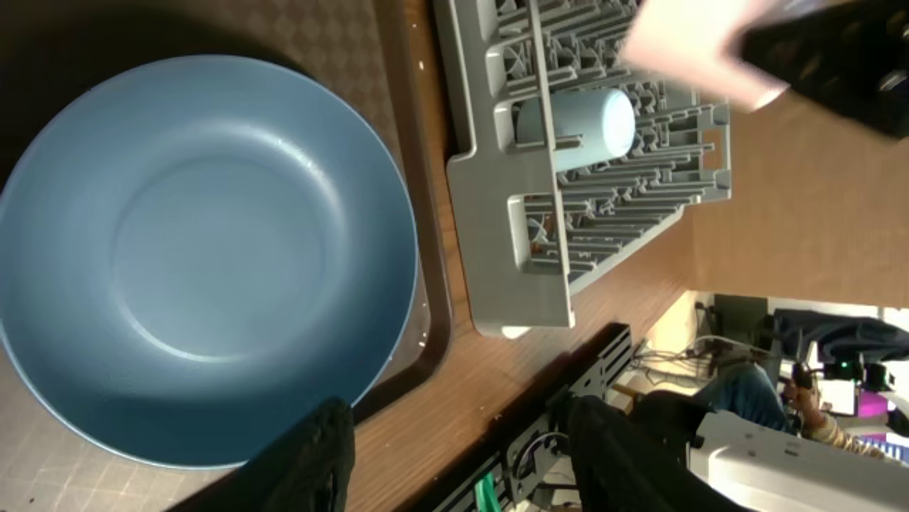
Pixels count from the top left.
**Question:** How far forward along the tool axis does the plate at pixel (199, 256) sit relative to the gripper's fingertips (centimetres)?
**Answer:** 15.6

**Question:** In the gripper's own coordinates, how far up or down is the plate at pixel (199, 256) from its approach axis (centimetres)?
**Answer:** down by 3.9

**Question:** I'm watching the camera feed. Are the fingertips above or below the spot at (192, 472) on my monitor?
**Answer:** above

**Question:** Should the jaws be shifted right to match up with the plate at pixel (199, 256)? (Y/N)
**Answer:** N

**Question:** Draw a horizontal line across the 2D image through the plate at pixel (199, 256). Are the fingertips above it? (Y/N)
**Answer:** N

